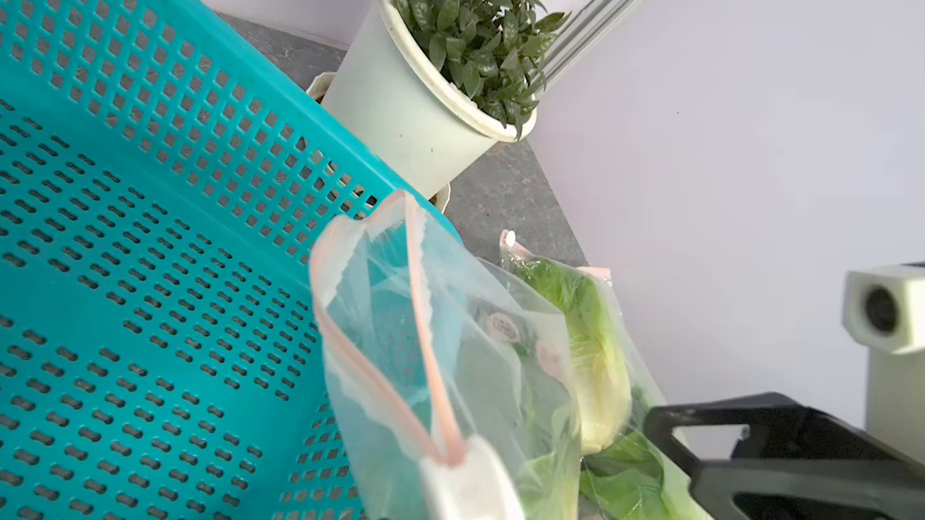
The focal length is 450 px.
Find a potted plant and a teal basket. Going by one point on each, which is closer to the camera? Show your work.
Potted plant: pixel (437, 82), depth ≈ 30.6 cm
Teal basket: pixel (82, 517), depth ≈ 20.7 cm
Depths: 20.7 < 30.6
Answer: teal basket
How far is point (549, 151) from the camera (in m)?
0.743
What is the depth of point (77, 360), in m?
0.230
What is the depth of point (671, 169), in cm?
63.7
